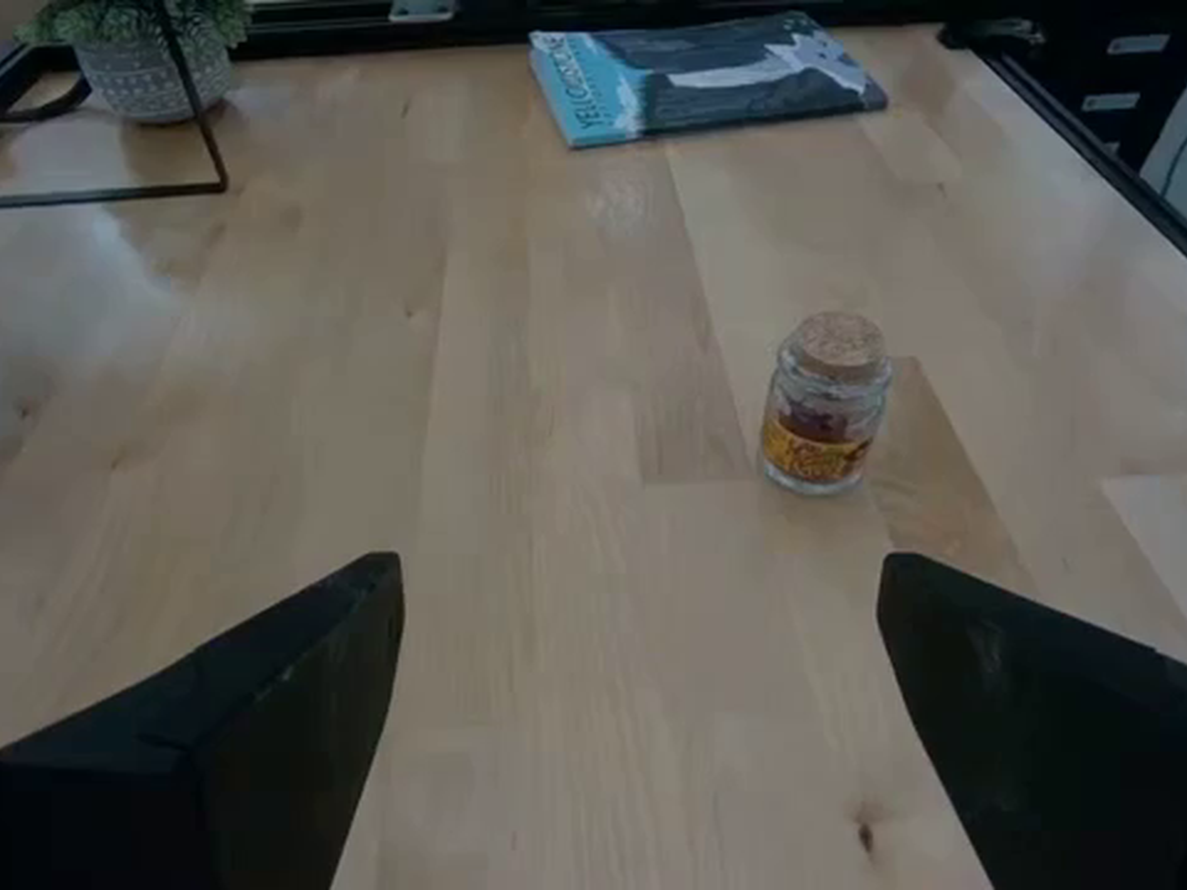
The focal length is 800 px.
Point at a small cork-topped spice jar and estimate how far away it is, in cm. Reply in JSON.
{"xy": [832, 362], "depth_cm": 26.4}
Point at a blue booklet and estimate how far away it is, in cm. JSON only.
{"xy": [634, 85], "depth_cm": 54.0}
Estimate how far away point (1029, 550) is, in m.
0.275
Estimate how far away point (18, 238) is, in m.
0.447
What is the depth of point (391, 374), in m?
0.352
